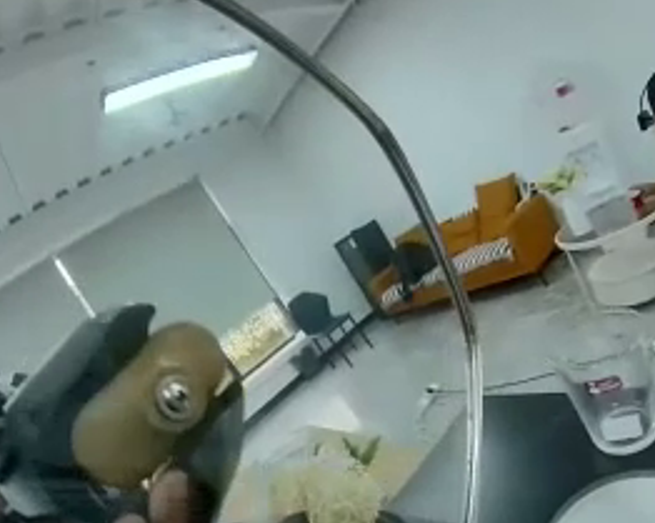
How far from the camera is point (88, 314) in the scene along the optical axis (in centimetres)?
327.7

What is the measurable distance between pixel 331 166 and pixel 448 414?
302.1 cm

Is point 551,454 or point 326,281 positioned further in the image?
point 326,281

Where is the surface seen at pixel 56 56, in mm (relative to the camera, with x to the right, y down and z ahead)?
(-1421, -1140, 1717)

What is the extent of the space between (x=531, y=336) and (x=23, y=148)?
3.517 m

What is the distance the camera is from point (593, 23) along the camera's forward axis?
191.6 cm

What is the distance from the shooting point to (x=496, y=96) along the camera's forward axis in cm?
260.1

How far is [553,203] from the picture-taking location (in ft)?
8.572

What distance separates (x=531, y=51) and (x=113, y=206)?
374.3 centimetres

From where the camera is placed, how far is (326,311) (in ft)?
12.320

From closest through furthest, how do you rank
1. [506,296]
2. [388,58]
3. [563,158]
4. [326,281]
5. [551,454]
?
[551,454] < [563,158] < [506,296] < [388,58] < [326,281]

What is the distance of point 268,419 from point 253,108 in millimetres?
3445

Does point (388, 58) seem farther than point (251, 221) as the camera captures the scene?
No

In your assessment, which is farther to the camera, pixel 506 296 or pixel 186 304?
pixel 186 304

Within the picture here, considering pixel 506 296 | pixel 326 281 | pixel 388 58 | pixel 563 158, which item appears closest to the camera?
pixel 563 158

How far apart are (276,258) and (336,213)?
34.16 inches

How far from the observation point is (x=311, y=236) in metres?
4.430

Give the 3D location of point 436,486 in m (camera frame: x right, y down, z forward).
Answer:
(0.113, 0.229, 0.334)

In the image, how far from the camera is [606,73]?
1989 mm

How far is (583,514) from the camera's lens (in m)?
0.203

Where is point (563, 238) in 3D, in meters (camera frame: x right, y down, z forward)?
(1.139, -0.143, 1.666)

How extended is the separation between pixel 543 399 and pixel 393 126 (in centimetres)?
332.1

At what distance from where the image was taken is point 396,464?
0.828 m
